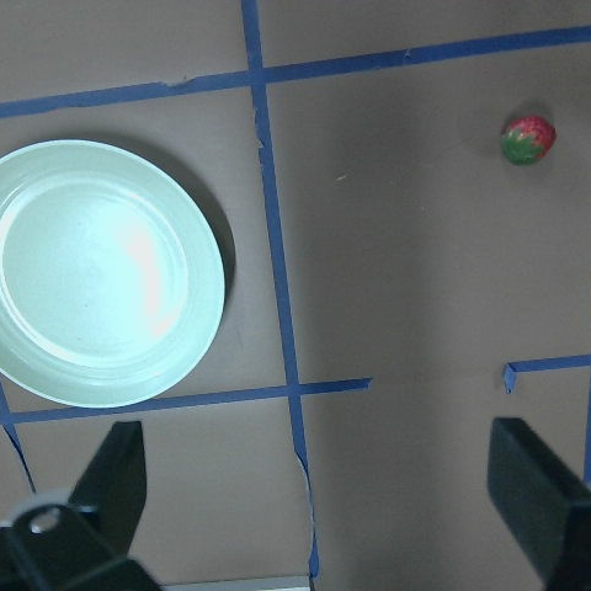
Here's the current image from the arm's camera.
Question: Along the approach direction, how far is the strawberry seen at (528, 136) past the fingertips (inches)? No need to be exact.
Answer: 9 inches

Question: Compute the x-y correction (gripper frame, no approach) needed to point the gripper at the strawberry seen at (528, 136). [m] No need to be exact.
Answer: Right by 0.15 metres, then up by 0.09 metres

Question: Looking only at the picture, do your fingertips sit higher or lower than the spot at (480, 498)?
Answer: Higher

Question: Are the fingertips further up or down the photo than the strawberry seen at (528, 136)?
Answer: Down

